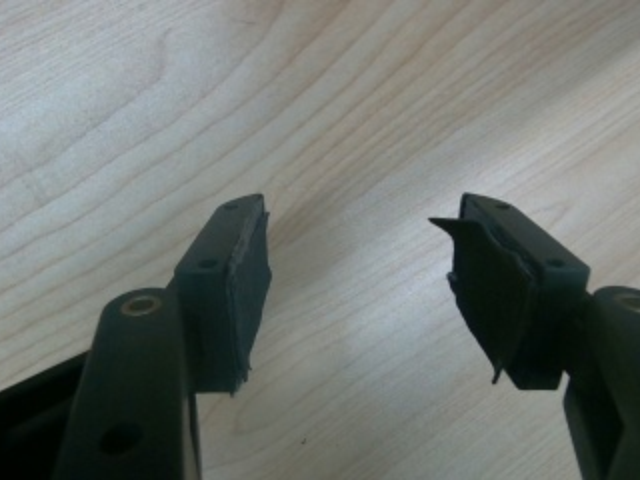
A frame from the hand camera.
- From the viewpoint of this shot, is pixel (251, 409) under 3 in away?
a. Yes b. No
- b
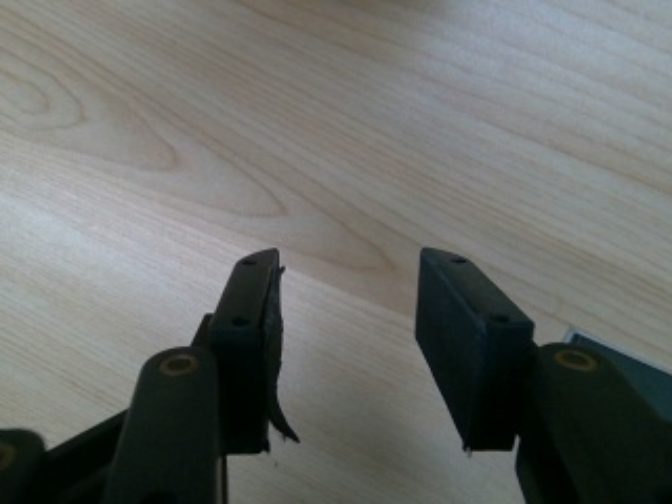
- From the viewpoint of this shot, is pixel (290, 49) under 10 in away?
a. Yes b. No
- a
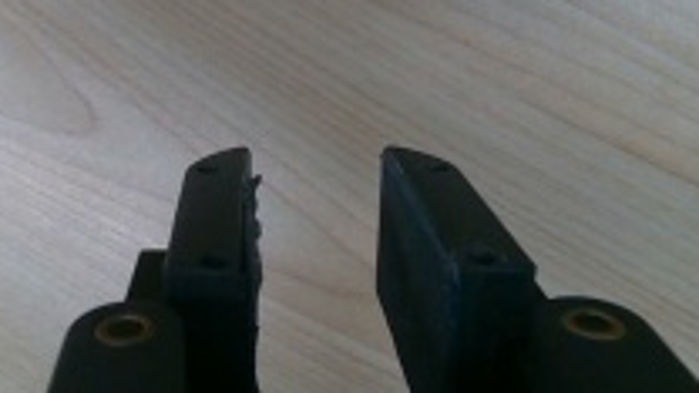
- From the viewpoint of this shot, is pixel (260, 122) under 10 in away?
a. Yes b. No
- a
